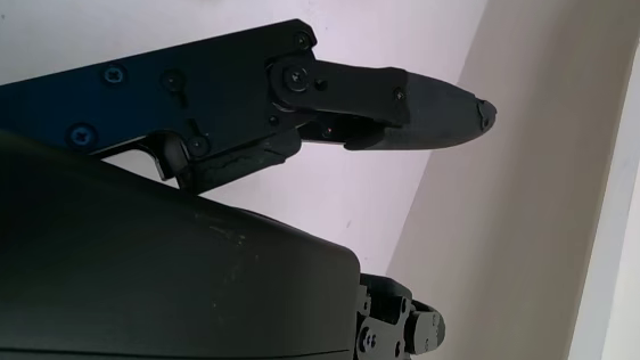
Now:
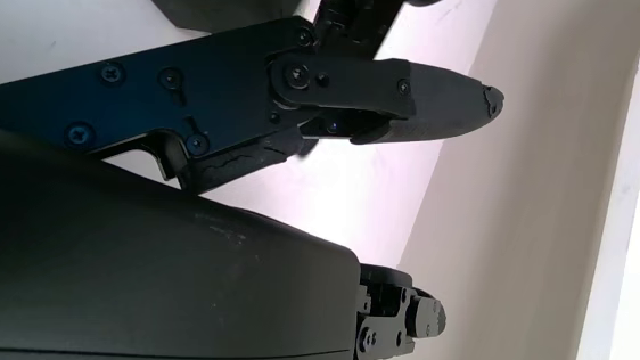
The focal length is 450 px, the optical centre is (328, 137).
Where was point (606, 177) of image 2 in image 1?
[606, 151]
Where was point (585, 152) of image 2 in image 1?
[586, 127]
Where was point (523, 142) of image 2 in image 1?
[524, 120]
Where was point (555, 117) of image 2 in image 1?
[555, 95]
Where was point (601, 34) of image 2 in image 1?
[602, 11]
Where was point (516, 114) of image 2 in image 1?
[517, 92]
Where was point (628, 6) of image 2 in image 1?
out of view
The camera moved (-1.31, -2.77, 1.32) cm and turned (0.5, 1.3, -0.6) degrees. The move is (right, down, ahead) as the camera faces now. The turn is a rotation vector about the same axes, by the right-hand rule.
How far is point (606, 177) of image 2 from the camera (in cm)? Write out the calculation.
Same point in image 1: (606, 151)
Lens distortion: small
With the camera's turn undone = (606, 151) rotated by (-0.5, -1.3, 0.6) degrees = (592, 158)
Parallax in y = 158 − 177 = -19 px
Pixels from centre = 158 − 137 = 21 px
Depth = (focal length × move down − pixels from centre × move ahead) ÷ parallax = (450 × (-2.77) − 21 × 1.32) ÷ (-19) = (-1246.5 − 27.72) ÷ (-19) = -1274.22 ÷ (-19) = 67.1 cm
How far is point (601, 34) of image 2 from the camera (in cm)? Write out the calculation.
Same point in image 1: (602, 11)
Lens distortion: small
With the camera's turn undone = (602, 11) rotated by (-0.5, -1.3, 0.6) degrees = (589, 20)
Parallax in y = 20 − 34 = -14 px
Pixels from centre = 20 − 137 = -117 px
Depth = (focal length × move down − pixels from centre × move ahead) ÷ parallax = (450 × (-2.77) − (-117) × 1.32) ÷ (-14) = (-1246.5 − (-154.44)) ÷ (-14) = -1092.06 ÷ (-14) = 78.0 cm
